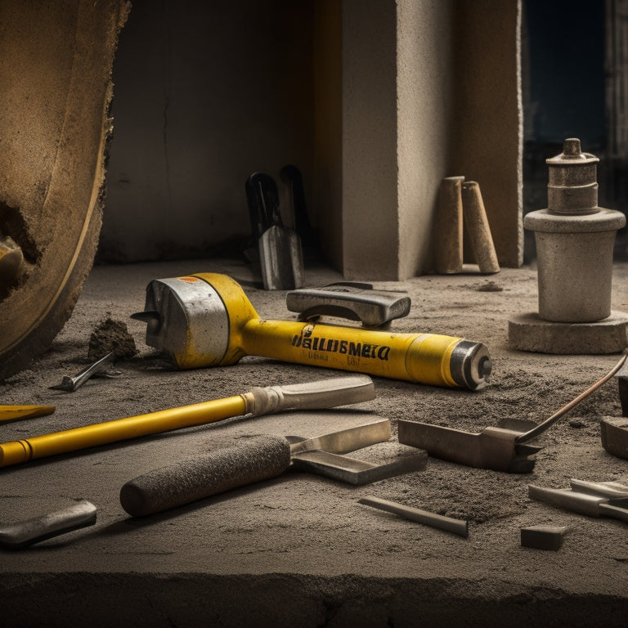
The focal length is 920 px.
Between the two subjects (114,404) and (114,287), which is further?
(114,287)

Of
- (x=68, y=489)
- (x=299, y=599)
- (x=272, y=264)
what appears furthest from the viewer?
(x=272, y=264)

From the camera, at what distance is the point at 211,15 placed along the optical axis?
5.77 metres

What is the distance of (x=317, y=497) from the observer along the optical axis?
199 centimetres

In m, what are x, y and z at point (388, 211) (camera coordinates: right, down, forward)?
(0.42, -0.57, 5.14)

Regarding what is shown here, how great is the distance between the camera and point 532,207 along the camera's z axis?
7.54 meters

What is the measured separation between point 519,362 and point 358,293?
0.63 m

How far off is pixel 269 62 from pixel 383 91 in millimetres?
1175

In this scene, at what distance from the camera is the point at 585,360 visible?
3.24 m

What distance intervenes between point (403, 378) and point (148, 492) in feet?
4.28

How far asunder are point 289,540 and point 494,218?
163 inches

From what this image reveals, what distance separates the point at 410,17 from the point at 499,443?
3.49m

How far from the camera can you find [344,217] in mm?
5223

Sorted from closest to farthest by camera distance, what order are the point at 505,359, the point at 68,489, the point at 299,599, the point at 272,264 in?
the point at 299,599 < the point at 68,489 < the point at 505,359 < the point at 272,264

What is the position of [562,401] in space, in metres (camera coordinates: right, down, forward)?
(0.73, 0.26, 2.72)

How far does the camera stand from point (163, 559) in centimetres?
169

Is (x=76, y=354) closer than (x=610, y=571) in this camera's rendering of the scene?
No

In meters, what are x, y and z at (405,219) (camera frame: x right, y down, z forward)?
(0.52, -0.53, 5.20)

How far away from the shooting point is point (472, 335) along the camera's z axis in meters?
3.71

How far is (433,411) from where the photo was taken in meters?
2.65

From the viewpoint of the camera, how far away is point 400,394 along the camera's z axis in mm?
2850

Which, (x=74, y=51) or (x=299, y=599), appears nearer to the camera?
(x=299, y=599)

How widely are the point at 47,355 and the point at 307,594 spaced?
2103 mm
